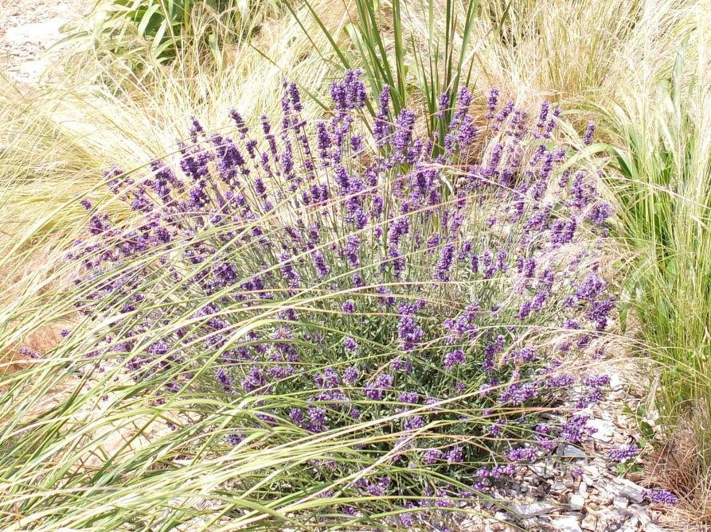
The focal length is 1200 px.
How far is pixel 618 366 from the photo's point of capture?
8.86 feet

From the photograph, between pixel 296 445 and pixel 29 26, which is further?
pixel 29 26

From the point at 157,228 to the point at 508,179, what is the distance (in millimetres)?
934

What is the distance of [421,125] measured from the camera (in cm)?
310

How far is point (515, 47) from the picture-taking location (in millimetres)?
3882

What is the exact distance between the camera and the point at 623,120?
9.71 feet

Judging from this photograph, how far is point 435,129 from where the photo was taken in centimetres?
324

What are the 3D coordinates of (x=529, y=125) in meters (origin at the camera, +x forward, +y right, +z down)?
(3.13, 0.46, -0.37)

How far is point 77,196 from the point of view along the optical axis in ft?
10.4

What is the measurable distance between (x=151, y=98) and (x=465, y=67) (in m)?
0.98

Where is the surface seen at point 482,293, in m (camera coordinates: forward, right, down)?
(2.51, 0.27, 0.06)

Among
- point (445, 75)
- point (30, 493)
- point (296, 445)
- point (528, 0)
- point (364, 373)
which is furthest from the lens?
point (528, 0)

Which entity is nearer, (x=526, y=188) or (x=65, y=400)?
(x=65, y=400)

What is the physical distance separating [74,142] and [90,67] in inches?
48.5

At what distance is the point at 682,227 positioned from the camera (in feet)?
8.26

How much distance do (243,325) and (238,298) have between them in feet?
2.09

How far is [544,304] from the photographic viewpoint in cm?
255

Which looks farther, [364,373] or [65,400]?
[364,373]

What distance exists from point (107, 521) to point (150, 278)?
0.81 meters

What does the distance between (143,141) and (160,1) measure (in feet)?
4.87

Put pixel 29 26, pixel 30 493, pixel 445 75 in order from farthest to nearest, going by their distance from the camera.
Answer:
pixel 29 26 → pixel 445 75 → pixel 30 493

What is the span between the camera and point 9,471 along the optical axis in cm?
163

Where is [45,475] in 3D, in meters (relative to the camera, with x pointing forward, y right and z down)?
(1.64, -0.42, 0.28)
